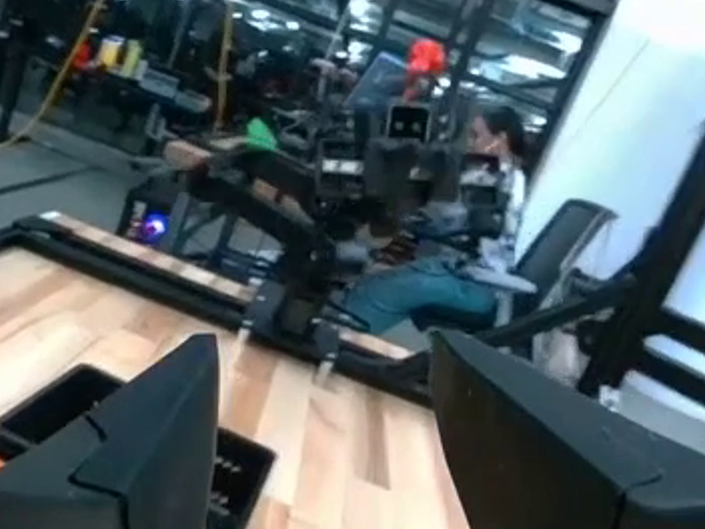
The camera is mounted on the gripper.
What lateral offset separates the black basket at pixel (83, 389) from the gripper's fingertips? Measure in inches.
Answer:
left by 5.5
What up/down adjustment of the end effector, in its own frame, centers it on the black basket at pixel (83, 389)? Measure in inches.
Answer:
down by 7.7
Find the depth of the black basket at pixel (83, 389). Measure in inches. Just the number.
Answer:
18.2
